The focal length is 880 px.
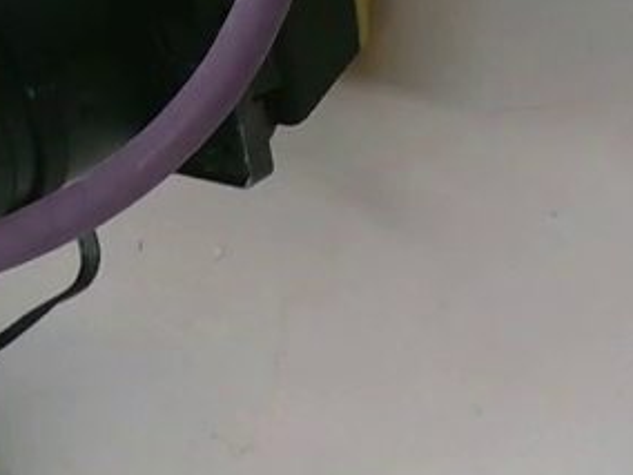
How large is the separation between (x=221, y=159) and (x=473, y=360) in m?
0.092

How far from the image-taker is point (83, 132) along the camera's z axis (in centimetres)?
21.2

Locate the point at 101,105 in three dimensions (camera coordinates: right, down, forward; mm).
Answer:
(-49, -30, 214)

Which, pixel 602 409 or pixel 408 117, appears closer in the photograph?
pixel 602 409

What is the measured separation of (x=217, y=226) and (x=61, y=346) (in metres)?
0.112

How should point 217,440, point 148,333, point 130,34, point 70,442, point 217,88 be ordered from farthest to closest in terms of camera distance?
point 70,442, point 148,333, point 217,440, point 130,34, point 217,88

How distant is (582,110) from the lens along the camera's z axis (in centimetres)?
23.9

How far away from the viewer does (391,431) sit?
27.0 centimetres

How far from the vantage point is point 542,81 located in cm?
25.0

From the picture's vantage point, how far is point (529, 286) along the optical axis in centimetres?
24.3

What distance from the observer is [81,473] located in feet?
1.250

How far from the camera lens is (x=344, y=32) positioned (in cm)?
26.6

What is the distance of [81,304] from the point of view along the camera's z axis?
15.62 inches

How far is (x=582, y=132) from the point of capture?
0.238 m

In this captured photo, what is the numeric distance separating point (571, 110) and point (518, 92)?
0.064 feet

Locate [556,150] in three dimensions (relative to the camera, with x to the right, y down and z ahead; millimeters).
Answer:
(68, -25, 243)

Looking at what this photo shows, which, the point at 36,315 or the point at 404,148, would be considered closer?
the point at 404,148

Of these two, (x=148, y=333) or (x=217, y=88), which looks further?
(x=148, y=333)

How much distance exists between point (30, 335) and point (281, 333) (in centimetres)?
16.5

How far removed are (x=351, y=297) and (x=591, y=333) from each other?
3.44 inches

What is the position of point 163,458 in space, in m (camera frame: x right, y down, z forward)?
(-0.058, 0.086, 0.344)

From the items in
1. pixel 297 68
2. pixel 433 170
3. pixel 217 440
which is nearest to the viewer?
pixel 297 68

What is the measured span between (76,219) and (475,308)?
0.159 metres
